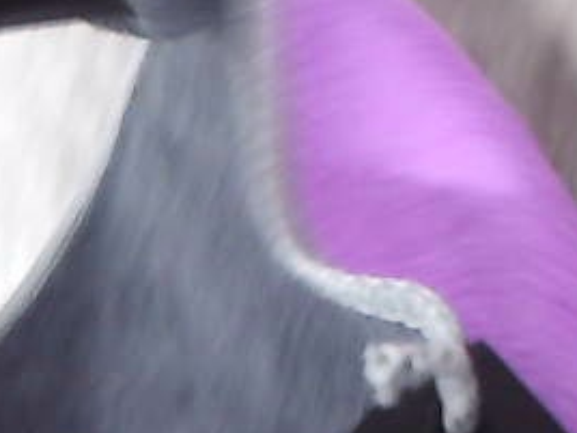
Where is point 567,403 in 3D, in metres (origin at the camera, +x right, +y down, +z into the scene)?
(0.041, 0.028, 0.141)

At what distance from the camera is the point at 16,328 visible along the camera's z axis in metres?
0.349

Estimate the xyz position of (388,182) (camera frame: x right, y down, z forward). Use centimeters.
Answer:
(1.8, -0.6, 17.7)

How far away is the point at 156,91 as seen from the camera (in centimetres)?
29.6

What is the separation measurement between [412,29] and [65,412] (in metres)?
0.182

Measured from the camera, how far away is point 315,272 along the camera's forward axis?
19.0 centimetres

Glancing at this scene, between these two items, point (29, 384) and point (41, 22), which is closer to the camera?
point (41, 22)

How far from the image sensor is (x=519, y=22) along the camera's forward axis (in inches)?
6.64

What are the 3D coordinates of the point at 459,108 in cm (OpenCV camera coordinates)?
(3.0, -1.9, 17.2)

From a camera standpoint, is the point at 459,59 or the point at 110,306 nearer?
the point at 459,59

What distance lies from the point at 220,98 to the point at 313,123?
0.070 meters

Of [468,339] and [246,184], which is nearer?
[468,339]

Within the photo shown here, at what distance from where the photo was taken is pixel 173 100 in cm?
28.4

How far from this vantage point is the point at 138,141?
0.302 metres

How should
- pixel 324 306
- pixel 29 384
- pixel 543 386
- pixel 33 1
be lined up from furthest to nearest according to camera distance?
1. pixel 29 384
2. pixel 33 1
3. pixel 324 306
4. pixel 543 386

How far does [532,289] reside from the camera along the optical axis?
150 mm

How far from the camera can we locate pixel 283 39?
8.04 inches

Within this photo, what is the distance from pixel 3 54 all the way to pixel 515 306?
13.35 inches

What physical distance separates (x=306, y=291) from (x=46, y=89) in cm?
20.5

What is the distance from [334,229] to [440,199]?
0.086 ft

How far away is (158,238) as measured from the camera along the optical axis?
0.934ft

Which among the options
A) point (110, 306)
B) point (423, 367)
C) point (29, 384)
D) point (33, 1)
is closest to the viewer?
point (423, 367)
